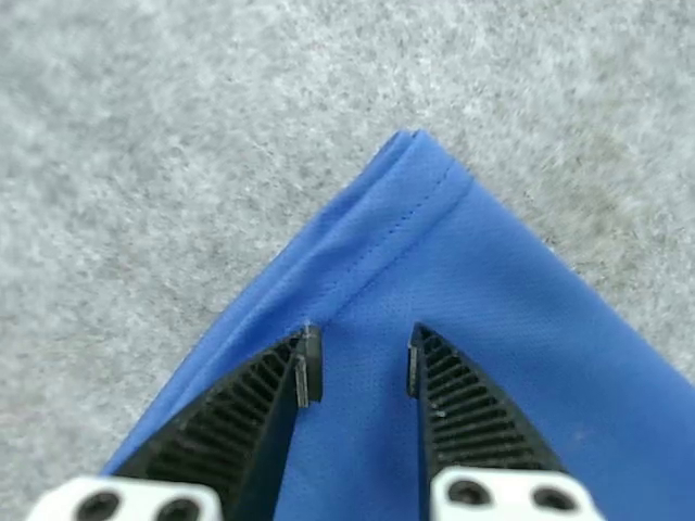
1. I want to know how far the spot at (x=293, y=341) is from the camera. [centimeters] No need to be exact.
12 cm
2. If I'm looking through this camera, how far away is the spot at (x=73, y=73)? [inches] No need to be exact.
5 in
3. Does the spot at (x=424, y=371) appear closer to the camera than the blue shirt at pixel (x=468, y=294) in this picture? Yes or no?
Yes
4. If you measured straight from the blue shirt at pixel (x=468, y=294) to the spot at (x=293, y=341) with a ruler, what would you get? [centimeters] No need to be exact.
5 cm
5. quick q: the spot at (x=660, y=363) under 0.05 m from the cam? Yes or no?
No
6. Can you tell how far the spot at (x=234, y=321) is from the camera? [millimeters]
127 mm
